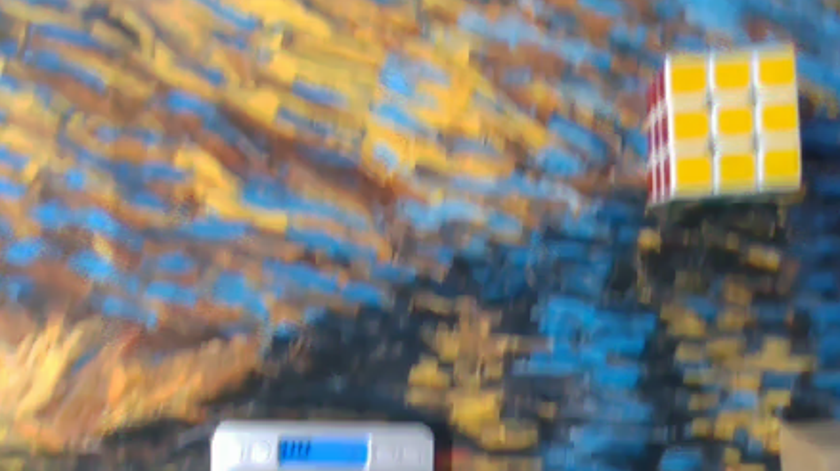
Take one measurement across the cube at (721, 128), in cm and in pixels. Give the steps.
True span ≈ 6.1 cm
Edge pixels: (714, 50), (728, 196)
Span in the image = √((728 − 714)² + (196 − 50)²) = 147 px
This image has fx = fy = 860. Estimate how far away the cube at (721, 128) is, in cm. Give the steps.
Distance from the camera = focal length × true span ÷ span in the image = 860 × 6.1 ÷ 147 = 35.7 cm
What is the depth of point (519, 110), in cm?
41.8
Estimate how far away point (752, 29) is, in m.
0.417
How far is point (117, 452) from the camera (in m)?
0.423
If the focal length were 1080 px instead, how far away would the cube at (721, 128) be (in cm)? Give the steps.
Distance from the camera = focal length × true span ÷ span in the image = 1080 × 6.1 ÷ 147 = 44.8 cm
